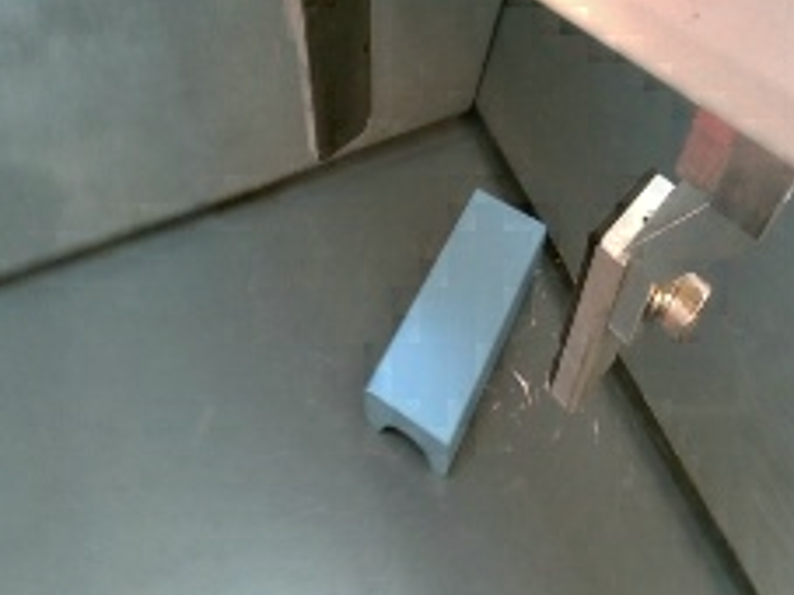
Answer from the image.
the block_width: 3.8 centimetres
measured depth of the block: 22.3 centimetres
